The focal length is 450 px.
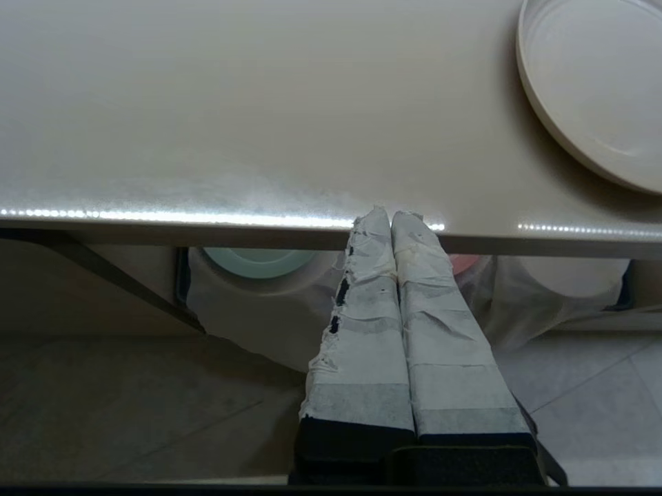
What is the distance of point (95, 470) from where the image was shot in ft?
3.188

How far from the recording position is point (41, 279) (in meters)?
0.368

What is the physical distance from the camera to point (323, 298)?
0.666 meters

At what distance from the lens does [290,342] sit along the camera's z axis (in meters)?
0.711

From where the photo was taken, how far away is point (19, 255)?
0.994ft
